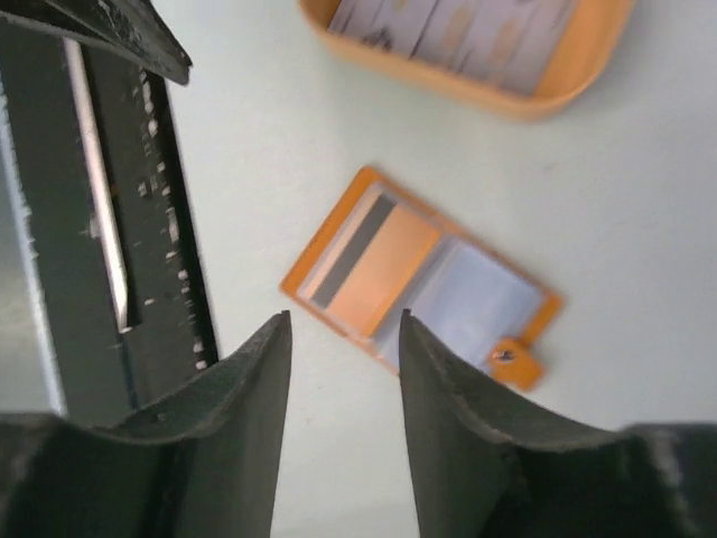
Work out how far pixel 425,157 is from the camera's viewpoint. About 32.4 cm
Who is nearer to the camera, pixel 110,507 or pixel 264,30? Pixel 110,507
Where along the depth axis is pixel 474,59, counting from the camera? About 30.8 cm
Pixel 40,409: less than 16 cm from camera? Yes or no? No
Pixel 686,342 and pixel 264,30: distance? About 34.7 cm
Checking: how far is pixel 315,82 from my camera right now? About 33.4 cm
